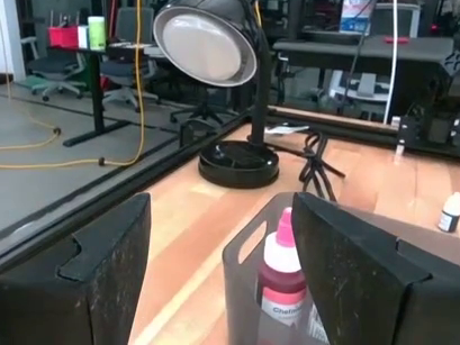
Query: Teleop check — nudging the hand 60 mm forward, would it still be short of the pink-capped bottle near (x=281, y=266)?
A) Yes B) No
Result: A)
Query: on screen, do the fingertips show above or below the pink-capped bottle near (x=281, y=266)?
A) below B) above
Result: B)
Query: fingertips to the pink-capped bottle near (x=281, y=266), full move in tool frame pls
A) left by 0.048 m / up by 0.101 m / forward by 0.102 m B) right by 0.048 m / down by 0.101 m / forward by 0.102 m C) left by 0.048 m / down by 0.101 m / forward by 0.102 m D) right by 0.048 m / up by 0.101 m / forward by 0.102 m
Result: B)
